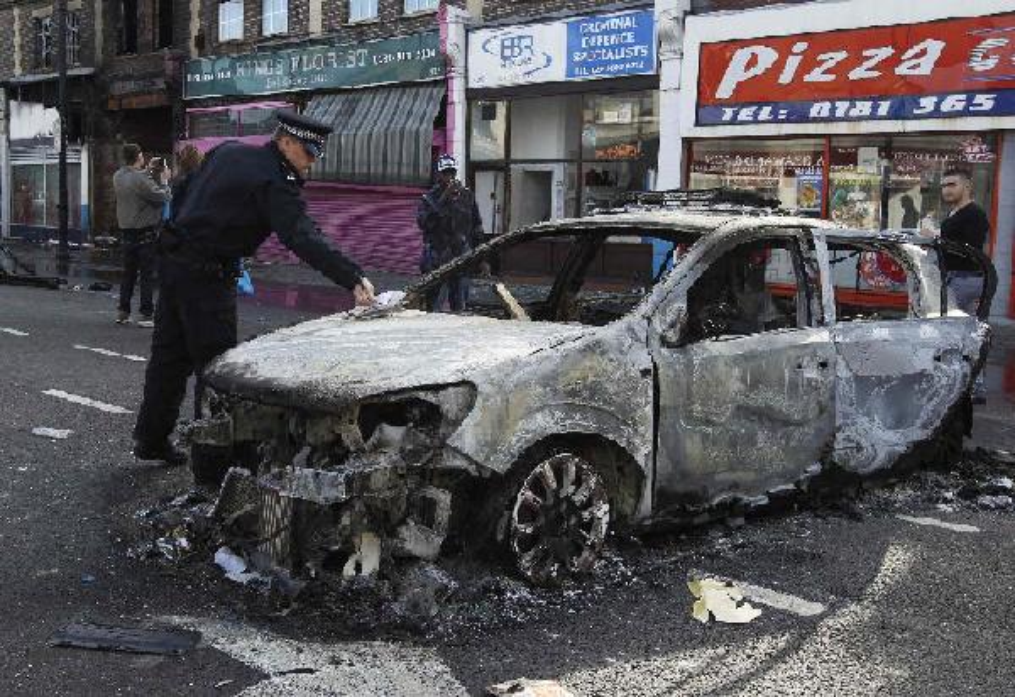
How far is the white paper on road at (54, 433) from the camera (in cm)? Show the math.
Endpoints: (32, 429), (72, 434)
Real span ≈ 25.0 cm
Span in the image = √((72 − 32)² + (434 − 429)²) = 40 px
Focal length ≈ 1070 px
Distance from the camera = focal length × real span ÷ span in the image = 1070 × 25.0 ÷ 40 = 668.8 cm
